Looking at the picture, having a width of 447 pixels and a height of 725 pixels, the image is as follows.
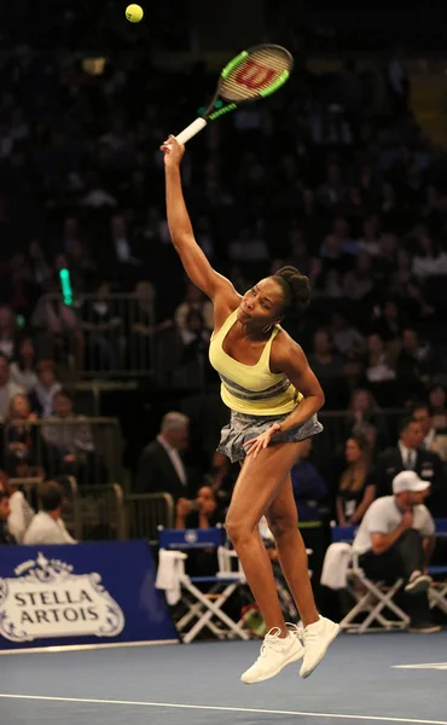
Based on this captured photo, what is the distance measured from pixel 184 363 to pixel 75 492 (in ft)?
12.2

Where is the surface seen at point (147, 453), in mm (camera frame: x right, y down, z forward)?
(-758, 916, 16453)

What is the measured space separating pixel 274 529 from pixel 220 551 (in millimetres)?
5781

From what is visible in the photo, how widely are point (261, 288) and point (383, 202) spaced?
618 inches

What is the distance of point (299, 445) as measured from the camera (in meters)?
9.26

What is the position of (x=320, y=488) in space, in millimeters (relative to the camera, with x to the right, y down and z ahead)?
(946, 1227, 15930)

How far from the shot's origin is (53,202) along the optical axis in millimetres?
22625

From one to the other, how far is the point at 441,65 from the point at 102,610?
1654cm

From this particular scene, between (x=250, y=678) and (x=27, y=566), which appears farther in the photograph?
(x=27, y=566)

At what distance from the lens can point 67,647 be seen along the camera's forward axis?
14125 mm

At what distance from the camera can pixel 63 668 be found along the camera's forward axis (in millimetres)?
12438

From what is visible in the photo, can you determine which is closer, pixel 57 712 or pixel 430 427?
pixel 57 712

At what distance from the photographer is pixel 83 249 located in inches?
848

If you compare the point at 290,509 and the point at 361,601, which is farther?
the point at 361,601

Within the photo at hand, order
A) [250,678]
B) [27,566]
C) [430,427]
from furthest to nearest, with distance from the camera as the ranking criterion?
[430,427], [27,566], [250,678]

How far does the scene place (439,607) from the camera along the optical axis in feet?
51.5

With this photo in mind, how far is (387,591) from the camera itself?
15461 millimetres

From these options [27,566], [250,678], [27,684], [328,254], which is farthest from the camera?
[328,254]

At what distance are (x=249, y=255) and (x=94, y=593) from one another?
9.14 m

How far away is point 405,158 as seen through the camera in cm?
2538

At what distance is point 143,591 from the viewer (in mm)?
14555

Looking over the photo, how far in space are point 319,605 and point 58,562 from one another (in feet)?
8.50

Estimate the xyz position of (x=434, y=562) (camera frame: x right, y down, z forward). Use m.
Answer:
(2.06, 1.96, 16.03)
